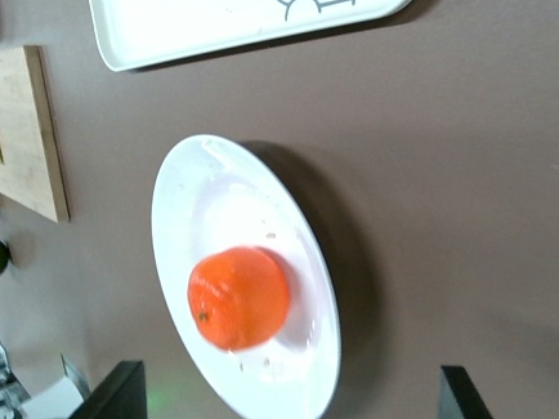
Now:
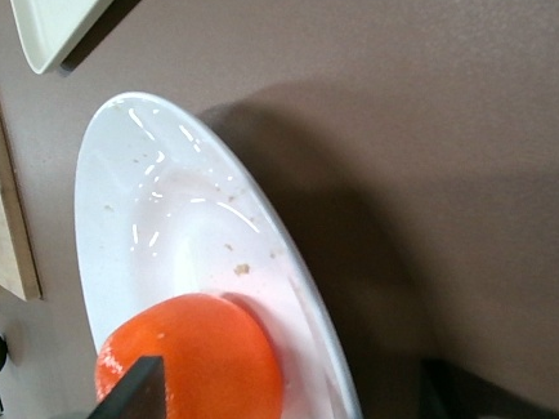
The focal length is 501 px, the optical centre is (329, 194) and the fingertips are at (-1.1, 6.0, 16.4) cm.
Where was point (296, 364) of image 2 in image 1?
[299, 289]
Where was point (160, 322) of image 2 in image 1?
[230, 263]
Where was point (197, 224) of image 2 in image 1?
[241, 205]
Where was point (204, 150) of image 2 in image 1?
[257, 174]
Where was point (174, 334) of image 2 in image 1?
[239, 270]
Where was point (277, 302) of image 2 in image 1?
[291, 256]
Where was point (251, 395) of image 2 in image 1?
[275, 303]
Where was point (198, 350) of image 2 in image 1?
[252, 279]
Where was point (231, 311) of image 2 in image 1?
[265, 259]
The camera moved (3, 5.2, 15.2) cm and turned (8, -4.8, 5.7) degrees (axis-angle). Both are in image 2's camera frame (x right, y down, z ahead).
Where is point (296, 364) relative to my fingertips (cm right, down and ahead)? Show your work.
Same point in image 1: (299, 289)
Lens distortion: small
Corrected for the turn = (299, 289) rotated by (-8, 4.8, -5.7) degrees = (354, 364)
Shift in x = 354 − 296 = 58 px
Pixels from centre = 354 − 329 = 25 px
Depth = (focal length × move right − pixels from centre × move ahead) ÷ shift = (501 × 3 − 25 × 15.2) ÷ 58 = (1503 − 380) ÷ 58 = 1123 ÷ 58 = 19.4 cm
Right of the camera = (x − centre x) × depth ÷ focal length = (296 − 329) × 19.4 ÷ 501 = -1.3 cm
Down from the camera = (y − centre y) × depth ÷ focal length = (364 − 194) × 19.4 ÷ 501 = 6.6 cm
From the fingertips = (right, down, depth) − fingertips = (-1.3, 6.6, 19.4) − (-1.1, 6.0, 16.4) = (-0.2, 0.6, 3.0) cm
Is that point where the fingertips would close? no
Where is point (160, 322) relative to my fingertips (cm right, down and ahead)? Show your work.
Same point in image 1: (230, 263)
Lens distortion: small
Corrected for the turn = (230, 263) rotated by (-8, 4.8, -5.7) degrees = (282, 342)
Shift in x = 282 − 160 = 122 px
Pixels from centre = 282 − 329 = -47 px
Depth = (focal length × move right − pixels from centre × move ahead) ÷ shift = (501 × 3 − (-47) × 15.2) ÷ 122 = (1503 − (-714.4)) ÷ 122 = 2217.4 ÷ 122 = 18.2 cm
Right of the camera = (x − centre x) × depth ÷ focal length = (160 − 329) × 18.2 ÷ 501 = -6.1 cm
Down from the camera = (y − centre y) × depth ÷ focal length = (322 − 194) × 18.2 ÷ 501 = 4.6 cm
From the fingertips = (right, down, depth) − fingertips = (-6.1, 4.6, 18.2) − (-1.1, 6.0, 16.4) = (-5.0, -1.4, 1.8) cm
Is that point where the fingertips would close? no
